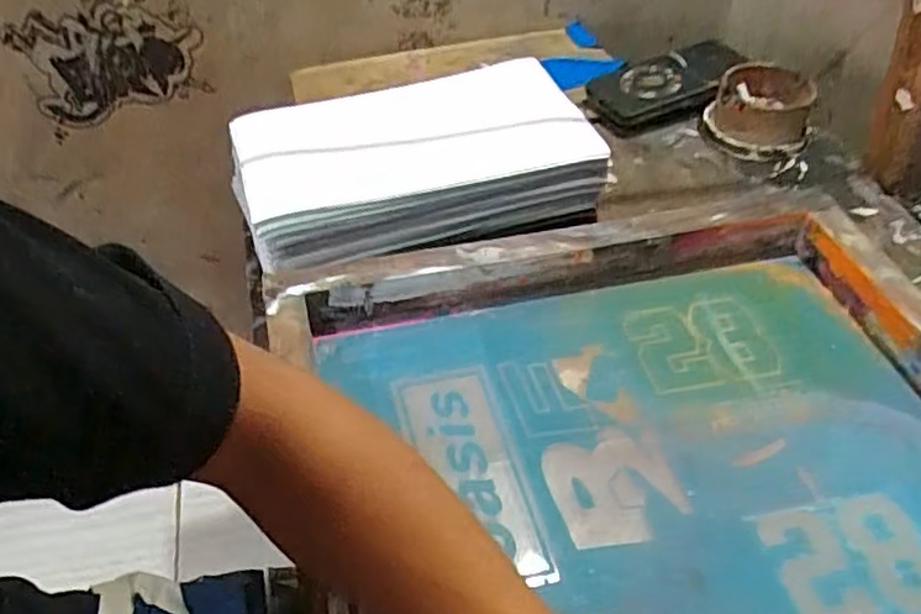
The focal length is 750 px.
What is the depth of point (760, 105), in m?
0.682
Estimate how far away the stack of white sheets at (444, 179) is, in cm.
62.4
